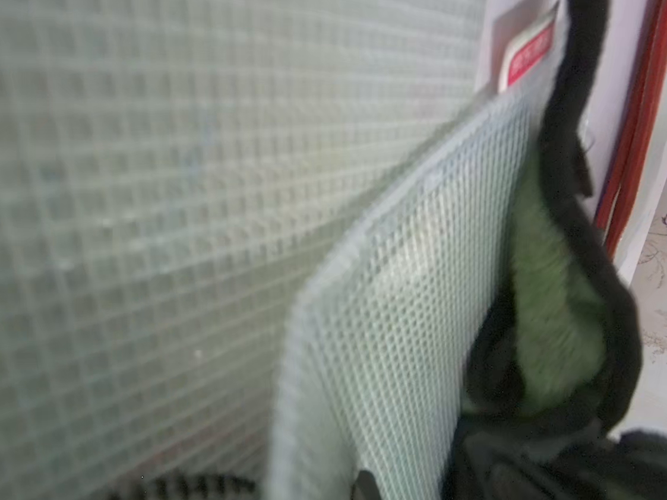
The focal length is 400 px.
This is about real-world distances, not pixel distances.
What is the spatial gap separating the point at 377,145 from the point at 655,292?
672mm

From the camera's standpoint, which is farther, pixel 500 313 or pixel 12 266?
pixel 500 313

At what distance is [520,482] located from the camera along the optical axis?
0.464 ft

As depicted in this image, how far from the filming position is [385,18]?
6.0cm

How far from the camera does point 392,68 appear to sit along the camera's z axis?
2.52 inches

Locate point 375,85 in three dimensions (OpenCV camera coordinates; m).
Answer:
(0.007, -0.024, 0.063)

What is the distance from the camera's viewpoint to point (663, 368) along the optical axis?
56.4 centimetres

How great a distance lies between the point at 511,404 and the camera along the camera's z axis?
0.492ft

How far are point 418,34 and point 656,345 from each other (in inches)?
27.81

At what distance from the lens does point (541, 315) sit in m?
0.137

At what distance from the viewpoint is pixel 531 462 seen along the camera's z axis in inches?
5.55

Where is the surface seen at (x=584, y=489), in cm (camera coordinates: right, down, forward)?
(8.8, 7.8, 13.2)

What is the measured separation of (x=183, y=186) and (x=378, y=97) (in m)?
0.033

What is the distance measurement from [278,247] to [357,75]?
1.05 inches

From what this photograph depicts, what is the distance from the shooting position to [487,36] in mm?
80

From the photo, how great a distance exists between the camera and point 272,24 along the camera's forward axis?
0.049 metres

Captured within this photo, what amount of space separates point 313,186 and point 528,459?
0.451ft

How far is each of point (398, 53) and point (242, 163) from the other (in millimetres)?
31

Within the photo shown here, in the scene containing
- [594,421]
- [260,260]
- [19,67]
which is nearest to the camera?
[19,67]

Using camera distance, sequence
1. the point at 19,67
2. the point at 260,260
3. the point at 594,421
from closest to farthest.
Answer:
the point at 19,67 → the point at 260,260 → the point at 594,421

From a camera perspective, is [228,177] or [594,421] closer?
[228,177]

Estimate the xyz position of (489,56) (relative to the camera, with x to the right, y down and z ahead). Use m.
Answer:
(0.033, -0.038, 0.083)

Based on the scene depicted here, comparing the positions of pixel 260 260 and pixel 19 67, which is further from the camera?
pixel 260 260
